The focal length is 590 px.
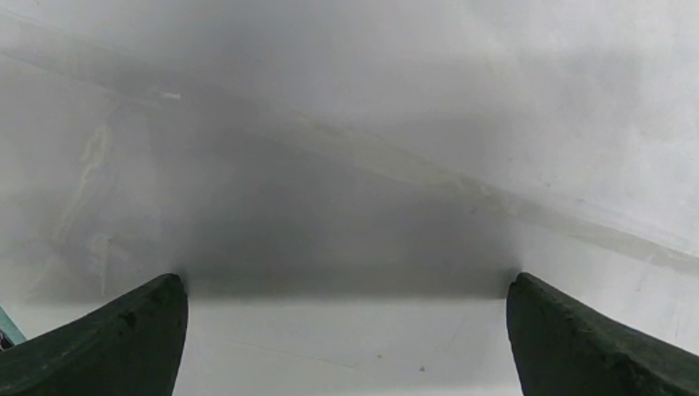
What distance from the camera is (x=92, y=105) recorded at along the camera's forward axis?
11.9cm

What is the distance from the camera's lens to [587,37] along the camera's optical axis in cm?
11.0

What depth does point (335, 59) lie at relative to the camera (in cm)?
11.3

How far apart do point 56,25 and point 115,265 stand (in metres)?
0.061

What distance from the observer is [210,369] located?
0.170 metres

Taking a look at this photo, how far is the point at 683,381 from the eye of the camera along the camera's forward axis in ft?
0.256

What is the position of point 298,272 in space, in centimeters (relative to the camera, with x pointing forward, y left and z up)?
(14.7, 1.3, -1.8)

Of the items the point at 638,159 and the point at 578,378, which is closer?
the point at 578,378

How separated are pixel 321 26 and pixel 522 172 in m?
0.053

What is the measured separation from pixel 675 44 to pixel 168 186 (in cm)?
10.7

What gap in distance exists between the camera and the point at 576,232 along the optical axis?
0.455ft

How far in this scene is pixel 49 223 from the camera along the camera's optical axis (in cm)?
13.7

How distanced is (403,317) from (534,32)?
80 mm

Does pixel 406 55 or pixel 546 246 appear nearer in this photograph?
pixel 406 55

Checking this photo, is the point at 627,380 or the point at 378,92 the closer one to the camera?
the point at 627,380

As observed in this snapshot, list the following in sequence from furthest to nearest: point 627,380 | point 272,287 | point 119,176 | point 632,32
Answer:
point 272,287, point 119,176, point 632,32, point 627,380

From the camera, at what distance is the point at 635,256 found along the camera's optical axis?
0.143m

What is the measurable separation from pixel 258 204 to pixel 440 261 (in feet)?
0.152

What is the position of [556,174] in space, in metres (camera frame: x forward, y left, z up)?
(0.128, -0.045, 0.005)

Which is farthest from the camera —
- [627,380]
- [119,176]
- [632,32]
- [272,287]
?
[272,287]

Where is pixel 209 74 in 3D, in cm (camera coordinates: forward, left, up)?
(11.5, 2.7, 2.4)

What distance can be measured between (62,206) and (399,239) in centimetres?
7.8

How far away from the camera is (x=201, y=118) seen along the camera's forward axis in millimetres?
121
